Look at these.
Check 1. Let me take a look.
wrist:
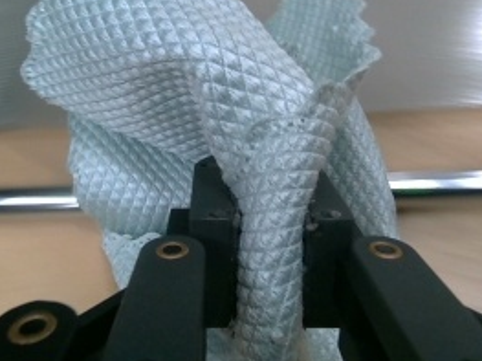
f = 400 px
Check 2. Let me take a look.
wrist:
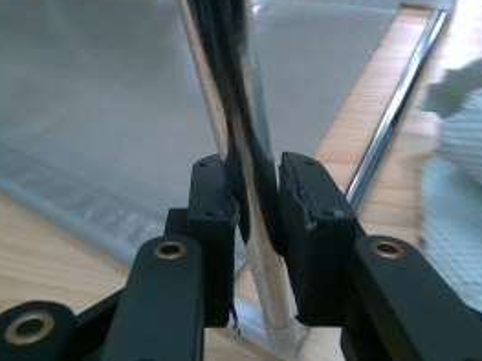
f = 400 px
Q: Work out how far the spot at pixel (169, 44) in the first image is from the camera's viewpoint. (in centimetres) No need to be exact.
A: 8
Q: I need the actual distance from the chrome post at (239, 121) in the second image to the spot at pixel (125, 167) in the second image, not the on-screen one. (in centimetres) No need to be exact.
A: 15
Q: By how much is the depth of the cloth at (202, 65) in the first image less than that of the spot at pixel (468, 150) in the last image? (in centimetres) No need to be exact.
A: 7
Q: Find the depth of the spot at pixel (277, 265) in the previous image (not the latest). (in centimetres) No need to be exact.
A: 7
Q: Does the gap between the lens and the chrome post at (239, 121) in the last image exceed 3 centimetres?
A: yes
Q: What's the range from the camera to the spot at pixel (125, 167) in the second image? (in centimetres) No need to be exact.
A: 22
